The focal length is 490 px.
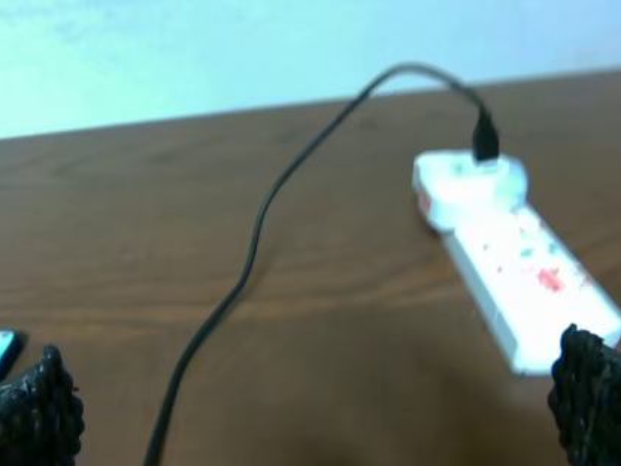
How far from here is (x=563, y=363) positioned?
3.54 inches

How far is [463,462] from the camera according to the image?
23.3cm

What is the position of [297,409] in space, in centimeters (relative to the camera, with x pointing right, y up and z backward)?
(-0.7, -9.5, -26.2)

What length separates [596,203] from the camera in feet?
1.264

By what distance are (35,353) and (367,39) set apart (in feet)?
1.529

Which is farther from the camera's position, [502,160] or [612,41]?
[612,41]

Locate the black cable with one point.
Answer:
[257, 236]

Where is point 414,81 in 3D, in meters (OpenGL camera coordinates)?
(0.129, 0.188, -0.597)

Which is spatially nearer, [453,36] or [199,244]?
[199,244]

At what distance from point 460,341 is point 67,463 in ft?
0.784

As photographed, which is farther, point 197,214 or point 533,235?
point 197,214

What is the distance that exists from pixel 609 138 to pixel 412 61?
23.3 centimetres

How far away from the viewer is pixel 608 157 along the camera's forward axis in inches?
17.27

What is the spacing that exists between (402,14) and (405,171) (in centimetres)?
21.9

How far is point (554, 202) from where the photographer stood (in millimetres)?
392

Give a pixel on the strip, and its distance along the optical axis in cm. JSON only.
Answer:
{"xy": [515, 257], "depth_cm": 30.4}

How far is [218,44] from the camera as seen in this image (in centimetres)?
54.9

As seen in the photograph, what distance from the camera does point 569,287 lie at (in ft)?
0.921

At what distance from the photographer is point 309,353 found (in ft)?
0.958
